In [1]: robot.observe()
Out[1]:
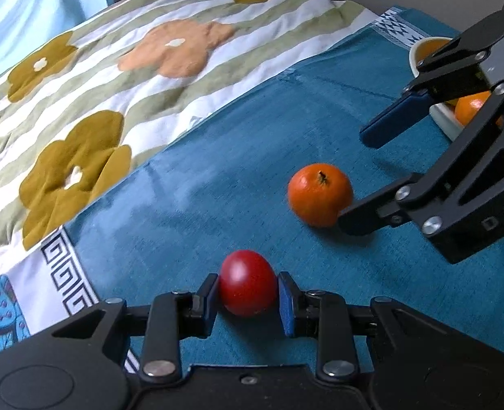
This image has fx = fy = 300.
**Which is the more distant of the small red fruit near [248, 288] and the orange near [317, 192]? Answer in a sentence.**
Comparing the orange near [317, 192] and the small red fruit near [248, 288], the more distant object is the orange.

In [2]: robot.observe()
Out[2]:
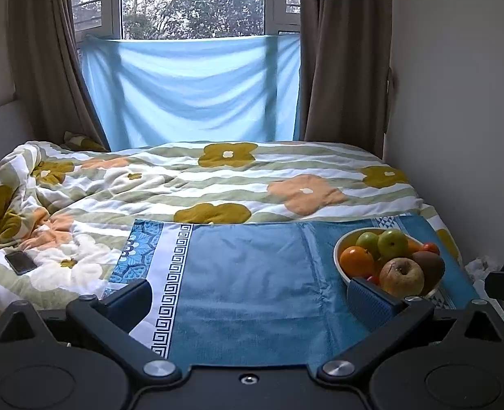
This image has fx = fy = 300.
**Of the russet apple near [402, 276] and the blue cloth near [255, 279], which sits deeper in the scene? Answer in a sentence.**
Between the russet apple near [402, 276] and the blue cloth near [255, 279], the greater distance from the camera belongs to the blue cloth.

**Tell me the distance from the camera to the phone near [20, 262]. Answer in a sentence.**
The distance from the camera to the phone near [20, 262] is 75.7 cm.

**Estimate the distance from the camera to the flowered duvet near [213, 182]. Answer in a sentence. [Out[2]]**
The flowered duvet near [213, 182] is at a depth of 121.6 cm.

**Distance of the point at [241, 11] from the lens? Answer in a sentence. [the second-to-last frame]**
The range from the camera to the point at [241, 11] is 73.2 cm.

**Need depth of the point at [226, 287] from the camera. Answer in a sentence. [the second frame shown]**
The point at [226, 287] lies at roughly 48.2 cm from the camera.

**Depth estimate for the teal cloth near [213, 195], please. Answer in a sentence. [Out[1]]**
The picture puts the teal cloth near [213, 195] at a depth of 20.3 cm.

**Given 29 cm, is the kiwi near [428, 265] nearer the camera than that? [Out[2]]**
No.

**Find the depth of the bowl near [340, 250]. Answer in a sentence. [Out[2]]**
The bowl near [340, 250] lies at roughly 52.0 cm from the camera.

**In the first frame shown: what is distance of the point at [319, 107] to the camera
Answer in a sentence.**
The estimated depth of the point at [319, 107] from the camera is 24.1 cm.

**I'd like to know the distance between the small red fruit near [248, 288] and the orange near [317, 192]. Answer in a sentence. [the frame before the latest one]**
Between the small red fruit near [248, 288] and the orange near [317, 192], the distance is 6.7 cm.

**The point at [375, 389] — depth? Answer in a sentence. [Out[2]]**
From where the picture was taken, the point at [375, 389] is about 5.1 cm away.

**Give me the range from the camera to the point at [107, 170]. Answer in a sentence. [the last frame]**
The estimated depth of the point at [107, 170] from the camera is 124.0 cm.

